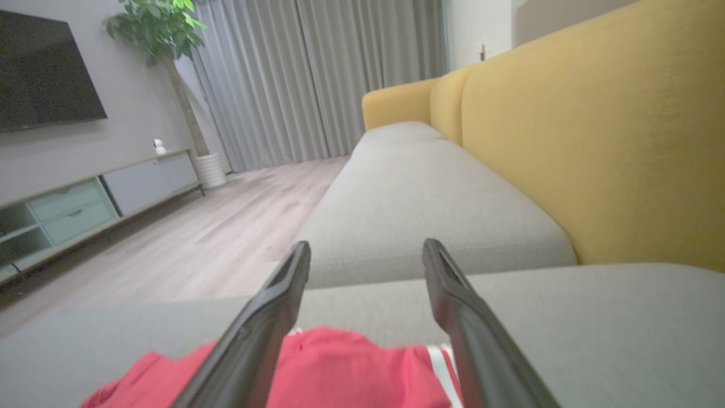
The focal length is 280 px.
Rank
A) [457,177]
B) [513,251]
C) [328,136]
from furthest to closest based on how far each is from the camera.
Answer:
[328,136] > [457,177] > [513,251]

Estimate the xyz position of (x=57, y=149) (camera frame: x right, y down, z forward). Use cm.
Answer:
(-214.0, -53.8, 185.2)

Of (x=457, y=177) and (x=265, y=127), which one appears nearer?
(x=457, y=177)

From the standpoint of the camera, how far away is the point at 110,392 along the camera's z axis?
247mm

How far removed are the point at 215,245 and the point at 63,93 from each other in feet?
5.506

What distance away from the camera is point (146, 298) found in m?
1.188

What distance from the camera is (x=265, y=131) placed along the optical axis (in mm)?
3596

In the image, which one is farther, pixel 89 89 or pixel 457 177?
pixel 89 89

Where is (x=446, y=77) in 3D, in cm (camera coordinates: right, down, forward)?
(53.8, -95.9, 178.8)

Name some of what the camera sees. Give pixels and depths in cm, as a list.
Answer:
- red cloth (339,368): 15.8 cm

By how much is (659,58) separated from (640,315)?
1.076ft

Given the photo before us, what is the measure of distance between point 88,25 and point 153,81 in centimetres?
64.8

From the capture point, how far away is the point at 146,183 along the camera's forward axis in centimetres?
219.2

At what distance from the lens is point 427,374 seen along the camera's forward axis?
0.527 ft

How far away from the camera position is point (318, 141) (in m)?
3.590

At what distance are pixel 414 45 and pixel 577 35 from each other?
3040mm

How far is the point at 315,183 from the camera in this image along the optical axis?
8.216 ft

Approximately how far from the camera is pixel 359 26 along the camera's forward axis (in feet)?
9.914
